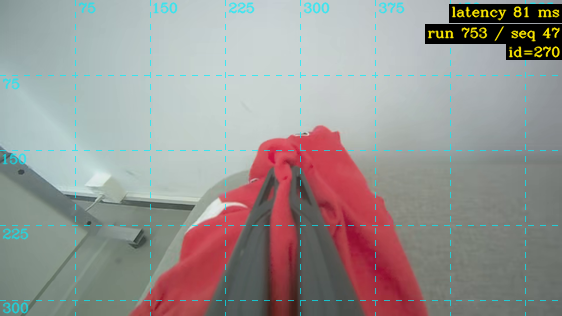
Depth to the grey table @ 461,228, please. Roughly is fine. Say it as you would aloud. eight inches
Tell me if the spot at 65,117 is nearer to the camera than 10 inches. nope
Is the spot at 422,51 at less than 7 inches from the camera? nope
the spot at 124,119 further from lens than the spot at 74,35 yep
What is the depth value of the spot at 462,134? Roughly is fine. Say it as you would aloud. thirteen inches
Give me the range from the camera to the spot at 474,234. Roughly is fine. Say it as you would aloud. seven inches
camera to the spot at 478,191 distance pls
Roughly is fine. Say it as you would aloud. nine inches
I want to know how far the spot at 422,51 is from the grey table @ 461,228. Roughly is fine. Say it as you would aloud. nine inches
